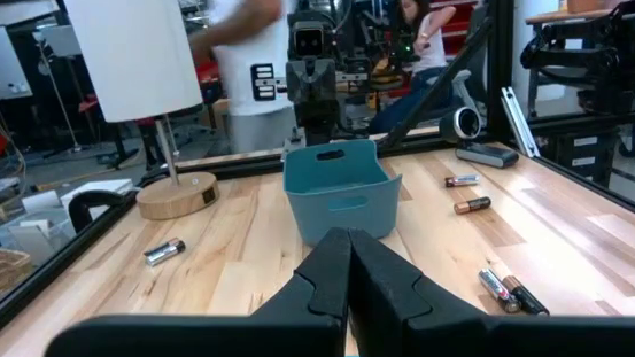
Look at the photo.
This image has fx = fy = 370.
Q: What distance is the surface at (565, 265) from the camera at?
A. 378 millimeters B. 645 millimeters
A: A
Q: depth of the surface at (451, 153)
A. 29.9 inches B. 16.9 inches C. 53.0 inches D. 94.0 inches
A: A
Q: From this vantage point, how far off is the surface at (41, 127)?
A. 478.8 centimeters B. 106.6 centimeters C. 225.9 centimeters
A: A
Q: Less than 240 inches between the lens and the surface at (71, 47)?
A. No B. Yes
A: B
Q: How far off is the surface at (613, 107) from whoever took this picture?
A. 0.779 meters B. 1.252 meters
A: A
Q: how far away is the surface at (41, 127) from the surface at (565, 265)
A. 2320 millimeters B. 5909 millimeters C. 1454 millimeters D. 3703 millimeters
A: B
